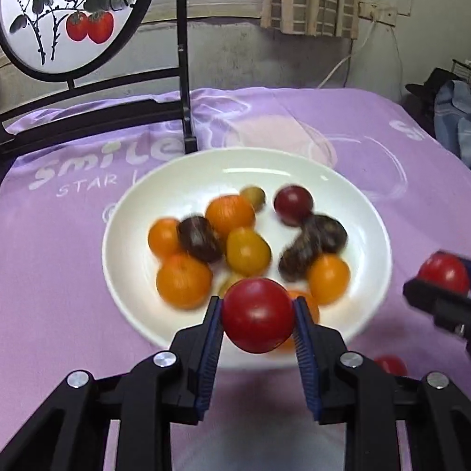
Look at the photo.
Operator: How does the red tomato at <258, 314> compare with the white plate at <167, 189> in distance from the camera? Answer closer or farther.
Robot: closer
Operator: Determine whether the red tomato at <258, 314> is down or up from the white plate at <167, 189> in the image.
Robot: down
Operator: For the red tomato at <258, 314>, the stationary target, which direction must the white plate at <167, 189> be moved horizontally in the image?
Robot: right
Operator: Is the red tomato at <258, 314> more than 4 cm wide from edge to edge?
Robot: nope
